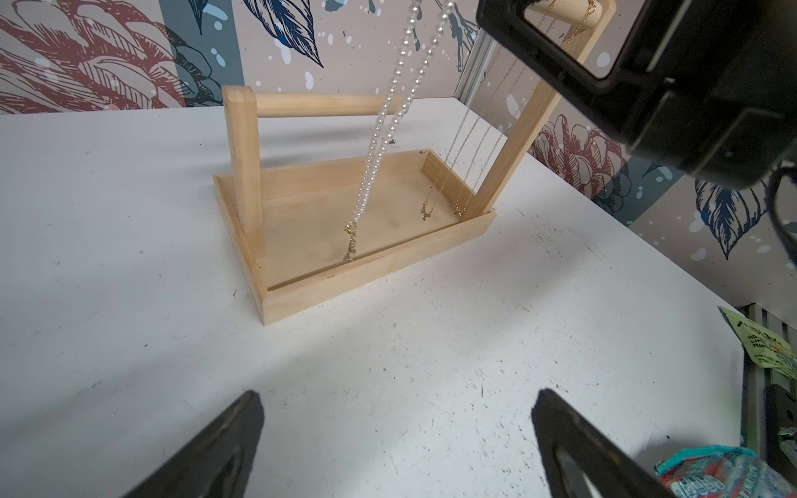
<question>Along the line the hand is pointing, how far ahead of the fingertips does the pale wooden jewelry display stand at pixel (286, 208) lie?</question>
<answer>25 cm</answer>
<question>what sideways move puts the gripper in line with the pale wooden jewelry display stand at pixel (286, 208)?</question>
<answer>left 13 cm</answer>
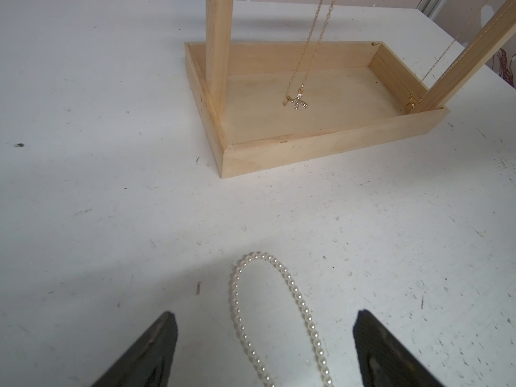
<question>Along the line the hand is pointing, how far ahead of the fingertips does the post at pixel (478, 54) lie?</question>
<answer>21 cm</answer>
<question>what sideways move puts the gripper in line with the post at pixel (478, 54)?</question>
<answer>right 23 cm</answer>
